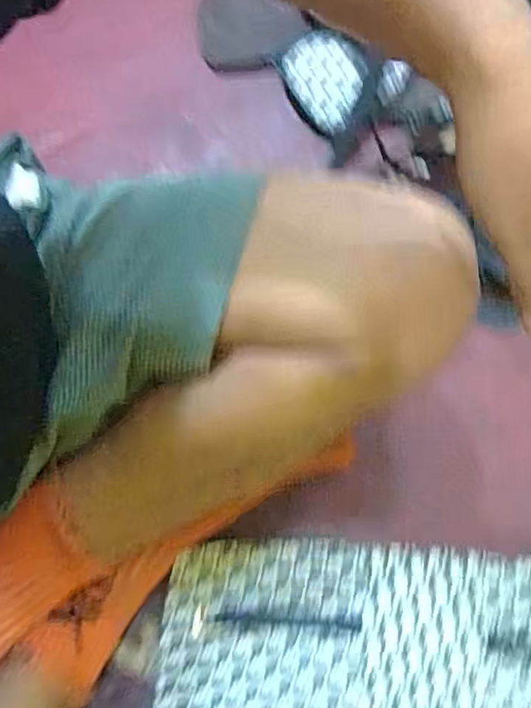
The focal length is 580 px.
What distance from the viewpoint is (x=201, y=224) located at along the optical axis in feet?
1.25

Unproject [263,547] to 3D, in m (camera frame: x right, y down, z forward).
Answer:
(-0.001, 0.165, 0.505)

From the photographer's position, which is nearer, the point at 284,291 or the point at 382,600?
the point at 284,291

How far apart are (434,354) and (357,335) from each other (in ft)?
0.16

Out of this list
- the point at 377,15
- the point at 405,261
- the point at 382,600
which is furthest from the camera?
the point at 382,600

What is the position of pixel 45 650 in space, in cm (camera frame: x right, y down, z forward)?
(-15.6, 21.2, 43.6)

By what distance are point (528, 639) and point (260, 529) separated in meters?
0.24

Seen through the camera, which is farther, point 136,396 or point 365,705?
point 365,705

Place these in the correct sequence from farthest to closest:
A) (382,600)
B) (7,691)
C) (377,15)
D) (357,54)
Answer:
(357,54) > (382,600) > (7,691) > (377,15)

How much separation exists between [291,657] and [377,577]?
9.5 cm

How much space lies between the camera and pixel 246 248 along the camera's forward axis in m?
0.36

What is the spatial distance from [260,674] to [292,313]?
1.041ft

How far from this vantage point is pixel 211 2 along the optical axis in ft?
2.13

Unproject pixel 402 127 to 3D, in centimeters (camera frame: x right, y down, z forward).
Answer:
(15.2, -25.1, 62.0)

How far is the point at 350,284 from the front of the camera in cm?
34.1

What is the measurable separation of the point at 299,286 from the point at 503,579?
1.071 ft

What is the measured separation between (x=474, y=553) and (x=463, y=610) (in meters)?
0.05

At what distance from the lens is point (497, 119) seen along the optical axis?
0.23 metres

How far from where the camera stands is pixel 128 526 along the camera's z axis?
1.430 ft

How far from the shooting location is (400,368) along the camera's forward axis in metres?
0.35

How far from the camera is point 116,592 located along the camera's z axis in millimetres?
455

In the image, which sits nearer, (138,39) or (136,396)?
(136,396)

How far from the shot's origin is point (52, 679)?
0.44 meters
